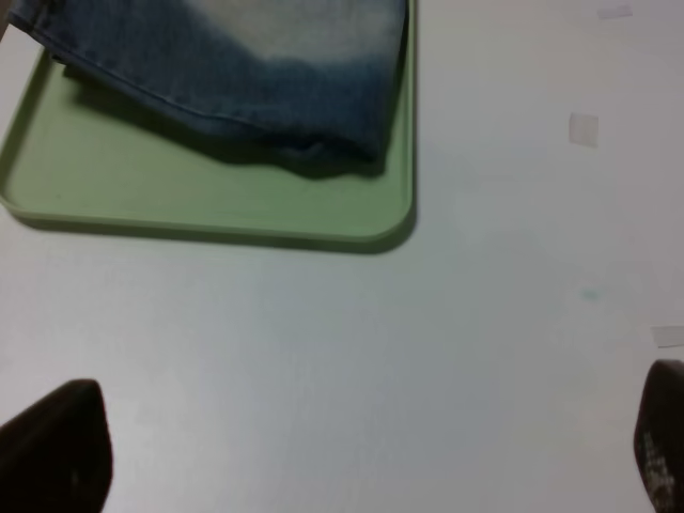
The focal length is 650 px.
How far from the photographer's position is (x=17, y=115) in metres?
0.432

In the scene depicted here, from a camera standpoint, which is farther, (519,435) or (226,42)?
(226,42)

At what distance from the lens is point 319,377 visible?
0.361 meters

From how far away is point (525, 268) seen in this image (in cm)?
40.3

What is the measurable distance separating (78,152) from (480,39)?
12.01 inches

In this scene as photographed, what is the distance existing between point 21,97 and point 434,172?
281mm

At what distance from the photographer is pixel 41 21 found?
402 millimetres

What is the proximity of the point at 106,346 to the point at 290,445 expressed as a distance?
11.7 cm

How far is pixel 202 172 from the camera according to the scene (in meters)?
0.423

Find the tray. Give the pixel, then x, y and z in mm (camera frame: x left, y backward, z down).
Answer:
(213, 202), at (81, -412, -33)

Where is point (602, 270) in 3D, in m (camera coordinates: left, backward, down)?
(-0.161, -0.406, 0.010)

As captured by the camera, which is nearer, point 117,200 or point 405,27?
point 117,200

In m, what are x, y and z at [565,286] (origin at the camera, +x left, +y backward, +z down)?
(-0.137, -0.399, 0.020)

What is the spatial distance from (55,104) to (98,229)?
108mm

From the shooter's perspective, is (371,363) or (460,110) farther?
(460,110)

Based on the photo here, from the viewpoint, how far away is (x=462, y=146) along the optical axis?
1.474 ft

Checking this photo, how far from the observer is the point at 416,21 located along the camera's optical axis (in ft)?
1.673

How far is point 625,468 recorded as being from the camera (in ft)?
1.133
